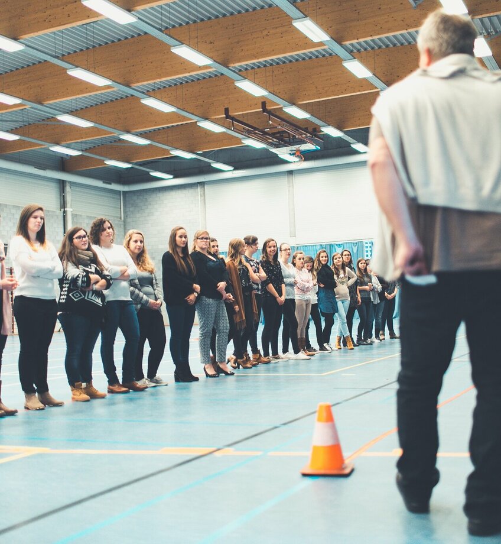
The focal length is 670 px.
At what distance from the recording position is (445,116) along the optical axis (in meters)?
2.04

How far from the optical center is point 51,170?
71.4 feet

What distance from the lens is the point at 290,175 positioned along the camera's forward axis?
22656 mm

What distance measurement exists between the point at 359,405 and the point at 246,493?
215cm

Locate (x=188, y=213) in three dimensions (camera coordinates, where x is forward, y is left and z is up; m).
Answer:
(24.38, 2.26, 2.13)

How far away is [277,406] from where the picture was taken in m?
4.82

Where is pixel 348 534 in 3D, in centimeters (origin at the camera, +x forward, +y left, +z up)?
(211, -31, -82)

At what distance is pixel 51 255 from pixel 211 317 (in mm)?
2197

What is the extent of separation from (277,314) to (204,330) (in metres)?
1.84

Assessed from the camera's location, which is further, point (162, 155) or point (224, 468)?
point (162, 155)

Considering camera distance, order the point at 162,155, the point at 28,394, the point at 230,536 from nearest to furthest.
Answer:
the point at 230,536
the point at 28,394
the point at 162,155

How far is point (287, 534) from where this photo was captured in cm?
214

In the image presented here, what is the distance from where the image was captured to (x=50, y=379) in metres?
7.33

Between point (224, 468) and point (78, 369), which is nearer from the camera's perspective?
point (224, 468)

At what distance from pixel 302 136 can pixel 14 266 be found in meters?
14.5

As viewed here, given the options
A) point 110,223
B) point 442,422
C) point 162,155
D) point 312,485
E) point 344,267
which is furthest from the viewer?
point 162,155

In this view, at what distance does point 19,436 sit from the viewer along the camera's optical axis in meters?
4.02

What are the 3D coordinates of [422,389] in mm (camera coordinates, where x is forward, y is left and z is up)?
(2102, -536, -368)

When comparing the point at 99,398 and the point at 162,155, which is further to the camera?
the point at 162,155

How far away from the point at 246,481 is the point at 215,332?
438 centimetres

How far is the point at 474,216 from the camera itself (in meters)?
2.01

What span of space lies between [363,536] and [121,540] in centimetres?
76

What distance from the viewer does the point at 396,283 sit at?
1183 centimetres
